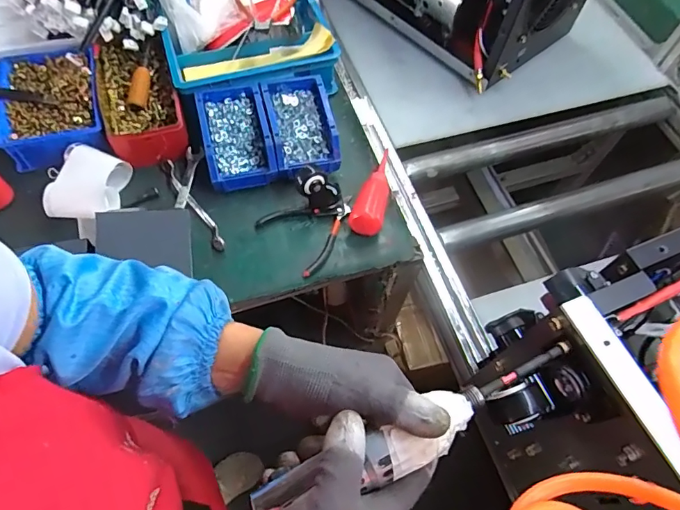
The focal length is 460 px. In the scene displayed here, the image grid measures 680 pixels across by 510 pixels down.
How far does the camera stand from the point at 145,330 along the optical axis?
32.9cm

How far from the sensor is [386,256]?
0.684 meters

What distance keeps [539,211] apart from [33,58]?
915 millimetres

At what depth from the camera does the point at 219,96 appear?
0.763 meters

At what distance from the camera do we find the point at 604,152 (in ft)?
3.984

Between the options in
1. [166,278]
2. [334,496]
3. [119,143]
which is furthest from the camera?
[119,143]

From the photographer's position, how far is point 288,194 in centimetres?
73.7

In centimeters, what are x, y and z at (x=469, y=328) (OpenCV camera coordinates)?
(19.5, 11.0, 68.9)

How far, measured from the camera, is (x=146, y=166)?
0.751 meters

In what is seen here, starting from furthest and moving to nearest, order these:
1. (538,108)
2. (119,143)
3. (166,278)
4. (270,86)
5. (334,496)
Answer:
1. (538,108)
2. (270,86)
3. (119,143)
4. (166,278)
5. (334,496)

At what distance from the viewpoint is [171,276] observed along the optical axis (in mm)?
358

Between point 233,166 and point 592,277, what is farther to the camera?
point 233,166

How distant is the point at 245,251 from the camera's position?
2.268 feet

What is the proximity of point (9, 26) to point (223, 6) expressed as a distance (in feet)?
1.283

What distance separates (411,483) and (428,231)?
49.5cm

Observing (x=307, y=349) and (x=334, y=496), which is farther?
(x=307, y=349)

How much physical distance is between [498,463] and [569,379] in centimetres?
24.9

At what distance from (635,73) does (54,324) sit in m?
1.145

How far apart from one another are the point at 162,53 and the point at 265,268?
1.495 feet

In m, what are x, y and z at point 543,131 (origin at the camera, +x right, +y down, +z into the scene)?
(0.401, -0.243, 0.904)

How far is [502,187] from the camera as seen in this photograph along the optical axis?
45.88 inches

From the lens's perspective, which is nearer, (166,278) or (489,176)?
(166,278)

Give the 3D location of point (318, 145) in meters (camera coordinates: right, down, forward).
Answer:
(-0.036, -0.179, 0.750)
